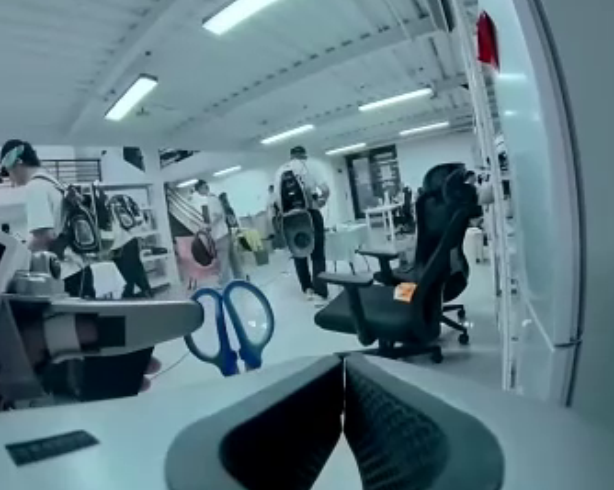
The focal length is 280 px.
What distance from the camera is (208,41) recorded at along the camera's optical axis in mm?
2433

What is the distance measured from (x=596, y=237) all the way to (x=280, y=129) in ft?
15.159

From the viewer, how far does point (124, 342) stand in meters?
0.163

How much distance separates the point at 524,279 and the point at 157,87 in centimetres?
418.8

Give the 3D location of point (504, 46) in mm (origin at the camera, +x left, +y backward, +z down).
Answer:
(-418, -421, -429)

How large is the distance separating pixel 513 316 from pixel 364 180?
3.534 meters

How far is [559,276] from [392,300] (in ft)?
3.519

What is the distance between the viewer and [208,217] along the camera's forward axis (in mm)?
4149

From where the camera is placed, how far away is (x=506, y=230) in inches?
33.00

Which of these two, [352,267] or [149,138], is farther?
[149,138]

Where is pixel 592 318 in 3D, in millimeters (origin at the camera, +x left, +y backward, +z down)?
(-505, -344, 148)

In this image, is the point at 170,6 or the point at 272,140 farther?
the point at 272,140

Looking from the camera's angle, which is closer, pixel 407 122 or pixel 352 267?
pixel 352 267

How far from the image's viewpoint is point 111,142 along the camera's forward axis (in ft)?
12.535

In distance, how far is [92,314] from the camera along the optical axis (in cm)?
14.8

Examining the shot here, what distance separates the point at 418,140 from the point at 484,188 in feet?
11.467

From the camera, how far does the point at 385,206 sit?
13.084 feet

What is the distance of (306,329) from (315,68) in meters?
3.039

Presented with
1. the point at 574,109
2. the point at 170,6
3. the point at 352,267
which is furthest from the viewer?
the point at 352,267

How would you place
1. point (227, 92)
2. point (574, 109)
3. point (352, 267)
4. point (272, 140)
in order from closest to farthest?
point (574, 109), point (352, 267), point (227, 92), point (272, 140)

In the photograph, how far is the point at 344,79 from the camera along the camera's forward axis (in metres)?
3.628

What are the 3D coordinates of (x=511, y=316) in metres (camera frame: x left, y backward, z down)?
(-0.766, -0.879, 0.290)

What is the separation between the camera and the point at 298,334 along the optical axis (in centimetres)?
223.2
